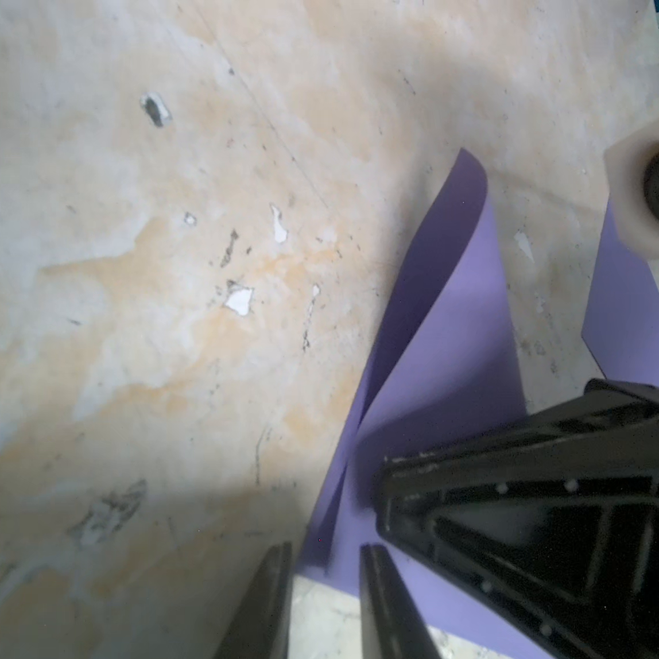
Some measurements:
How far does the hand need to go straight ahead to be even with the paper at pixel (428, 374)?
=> 4.9 centimeters
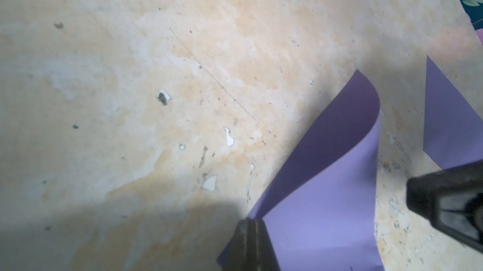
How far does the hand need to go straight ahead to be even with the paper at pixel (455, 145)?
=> 10.6 centimeters
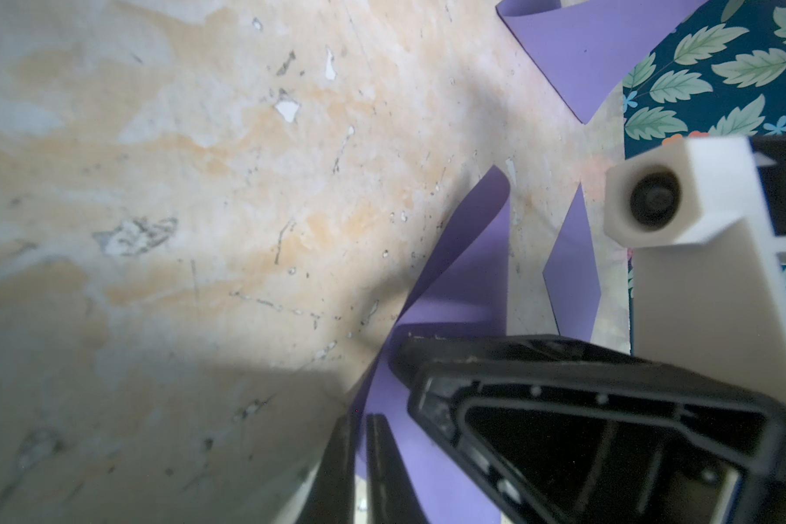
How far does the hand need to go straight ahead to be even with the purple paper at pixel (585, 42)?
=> 20.8 centimeters
